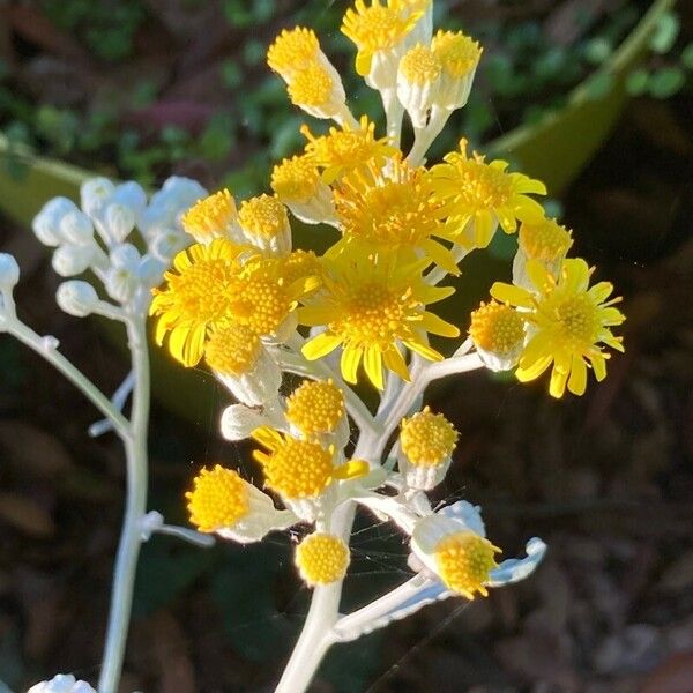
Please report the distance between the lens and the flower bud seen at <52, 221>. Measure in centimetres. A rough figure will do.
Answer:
17 cm
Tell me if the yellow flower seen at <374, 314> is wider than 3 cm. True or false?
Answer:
false
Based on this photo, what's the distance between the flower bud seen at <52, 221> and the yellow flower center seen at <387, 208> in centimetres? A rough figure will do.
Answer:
4 cm
